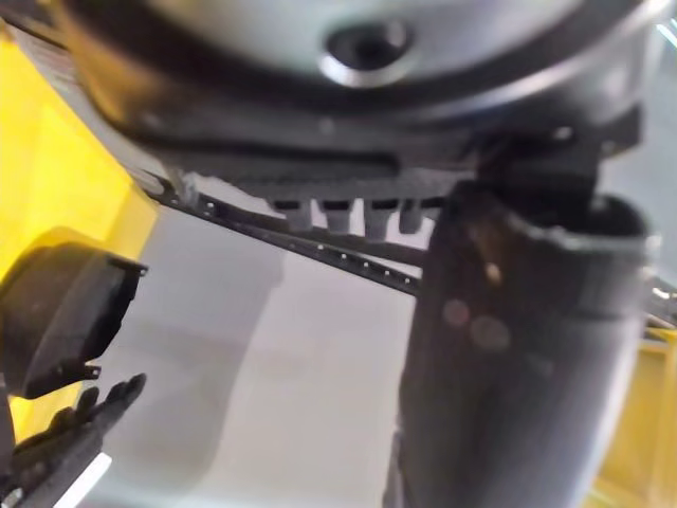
Pixel (552, 162) or pixel (628, 118), which one's closer? Pixel (552, 162).
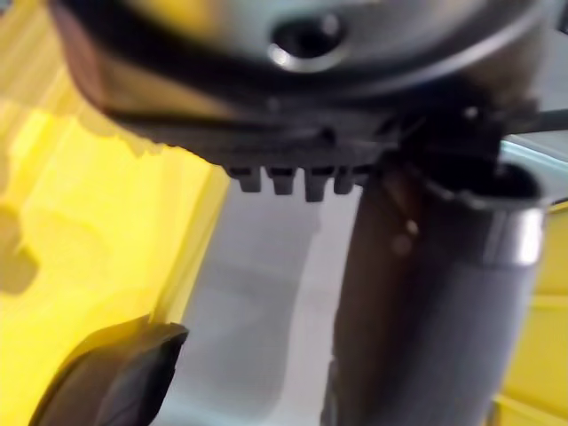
Pixel (9, 362) or pixel (93, 219), which one's closer? Pixel (9, 362).
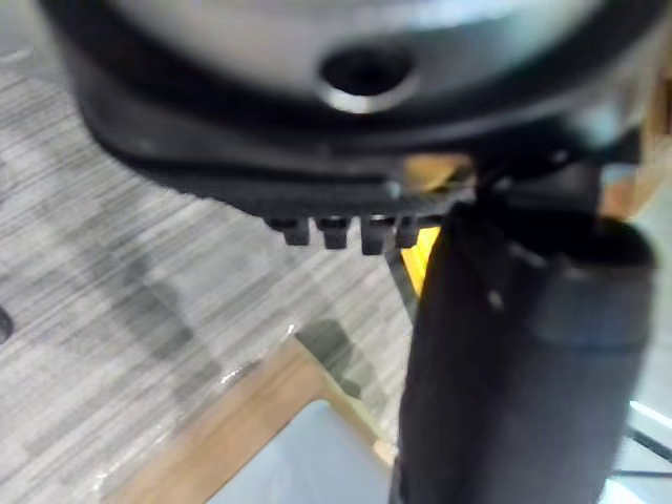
Pixel (184, 482) or pixel (313, 93), which one's closer? Pixel (313, 93).
